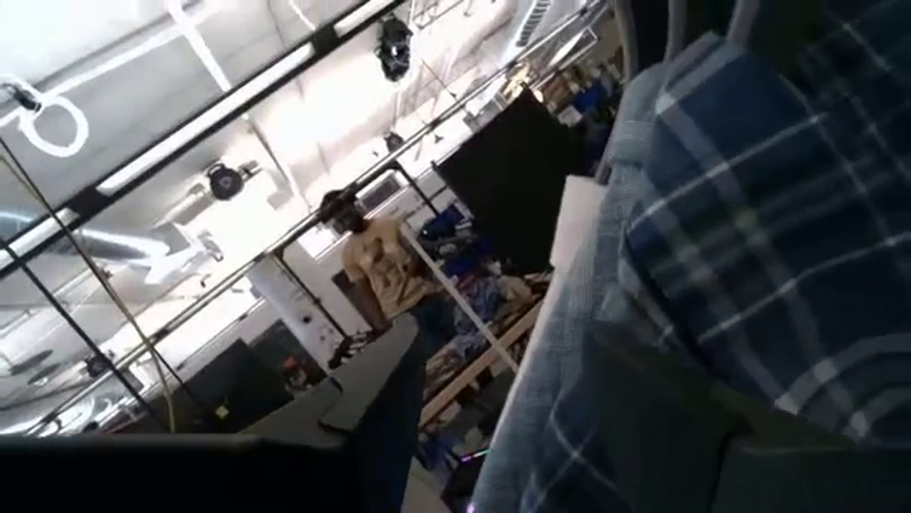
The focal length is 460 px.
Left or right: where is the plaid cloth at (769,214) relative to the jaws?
right
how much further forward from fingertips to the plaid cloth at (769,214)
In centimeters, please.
2.7 cm
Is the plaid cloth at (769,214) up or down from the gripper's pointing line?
up
